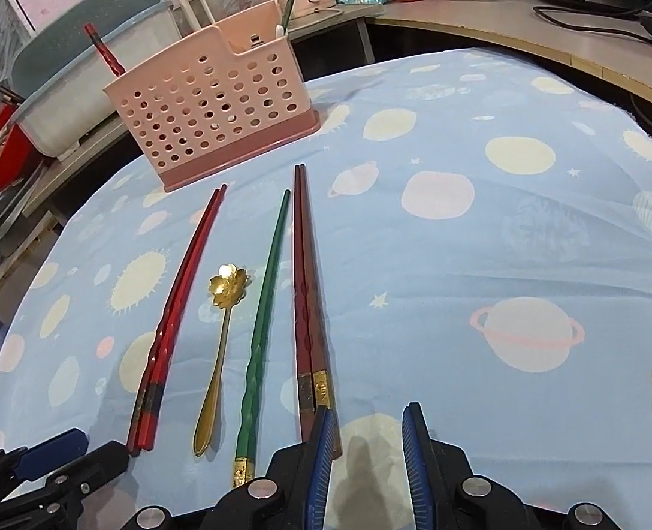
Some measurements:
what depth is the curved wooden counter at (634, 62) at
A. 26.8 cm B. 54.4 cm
A
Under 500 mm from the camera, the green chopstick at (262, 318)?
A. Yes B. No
A
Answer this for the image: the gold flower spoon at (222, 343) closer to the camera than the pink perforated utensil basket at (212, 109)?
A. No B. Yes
B
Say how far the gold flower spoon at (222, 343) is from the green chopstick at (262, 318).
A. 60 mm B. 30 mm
B
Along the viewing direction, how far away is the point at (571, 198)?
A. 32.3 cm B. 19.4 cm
B
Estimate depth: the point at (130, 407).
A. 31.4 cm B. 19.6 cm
B
